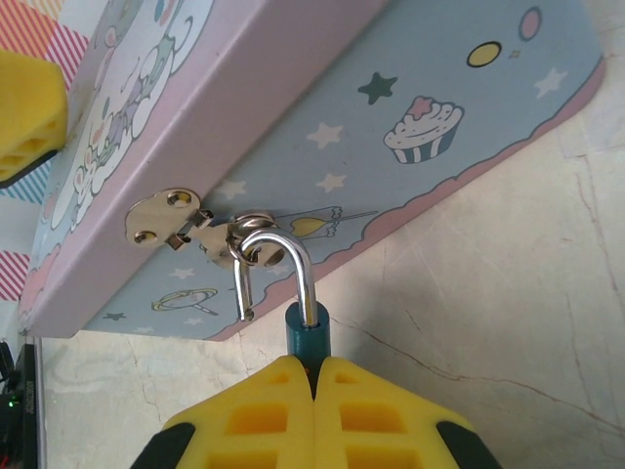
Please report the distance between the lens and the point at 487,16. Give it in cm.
6.4cm

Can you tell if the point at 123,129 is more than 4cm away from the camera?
Yes

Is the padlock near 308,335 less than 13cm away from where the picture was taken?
Yes

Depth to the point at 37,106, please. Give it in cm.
12.8cm

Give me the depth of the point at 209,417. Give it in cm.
6.5cm

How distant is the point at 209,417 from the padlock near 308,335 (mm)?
34mm

